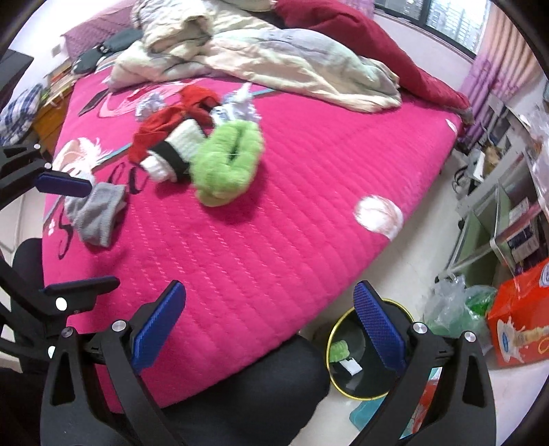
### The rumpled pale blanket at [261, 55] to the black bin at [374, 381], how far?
85.8 centimeters

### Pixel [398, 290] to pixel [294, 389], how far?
65.2 centimeters

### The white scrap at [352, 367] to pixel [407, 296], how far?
35.5 centimeters

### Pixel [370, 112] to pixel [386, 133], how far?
6.4 centimeters

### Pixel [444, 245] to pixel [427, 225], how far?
14.4 centimeters

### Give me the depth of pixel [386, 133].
32.1 centimeters

